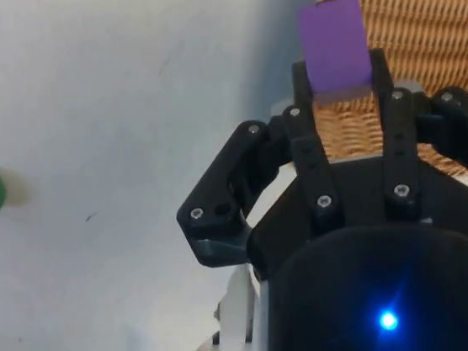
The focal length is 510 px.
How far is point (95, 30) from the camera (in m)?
0.379
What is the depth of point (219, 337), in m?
0.627
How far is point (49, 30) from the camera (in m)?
0.376
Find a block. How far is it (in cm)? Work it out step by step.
Pixel: (335, 49)
Edge pixels: (326, 1), (345, 100)
Size in the image = sqrt((345 - 326)**2 + (100 - 1)**2) = 101 px
Actual size ~ 4.1 cm
Depth = focal length * actual size / size in the image = 510 * 4.1 / 101 = 20.7 cm
